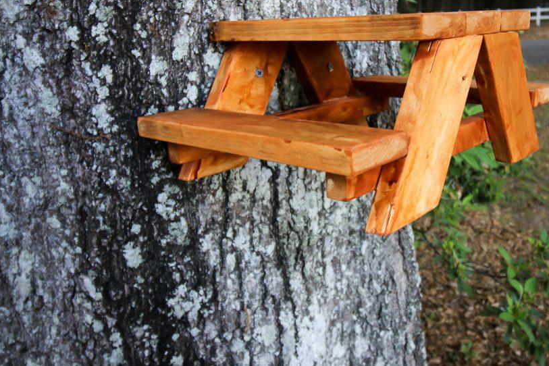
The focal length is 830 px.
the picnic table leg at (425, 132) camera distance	60.1 centimetres
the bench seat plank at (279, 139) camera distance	57.0 centimetres
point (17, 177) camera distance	68.8 centimetres
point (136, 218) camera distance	68.8 centimetres
